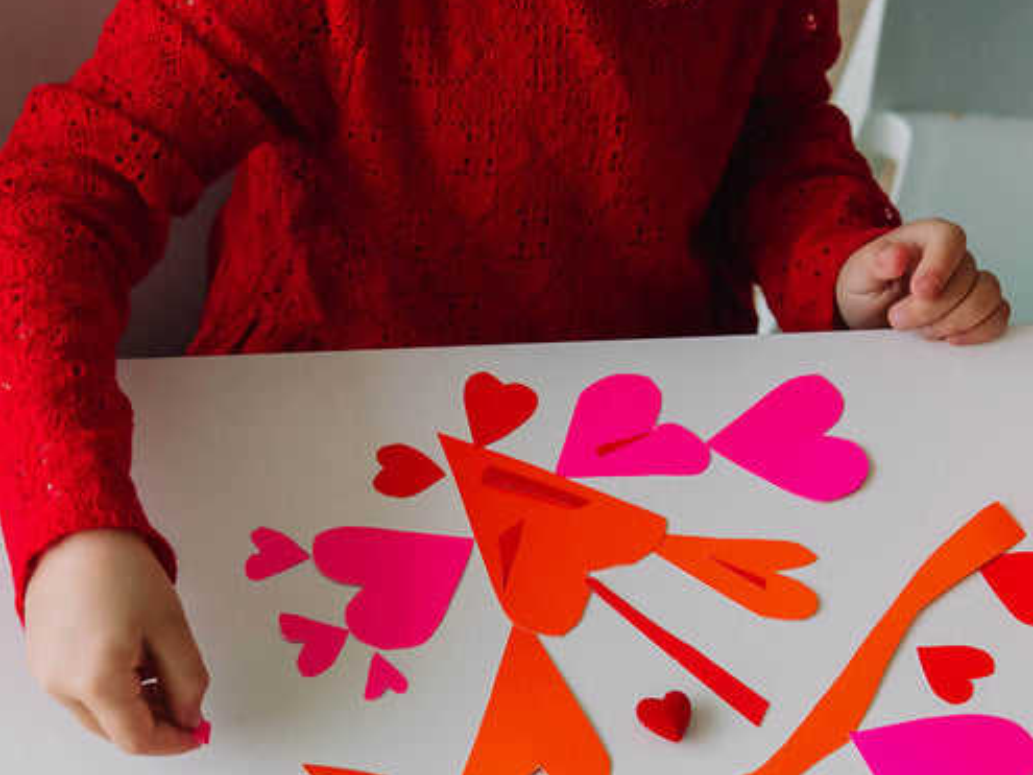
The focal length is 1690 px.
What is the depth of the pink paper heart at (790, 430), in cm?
78.6
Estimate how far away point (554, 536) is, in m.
0.750
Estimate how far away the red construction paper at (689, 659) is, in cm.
69.5
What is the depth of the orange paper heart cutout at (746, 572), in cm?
73.6
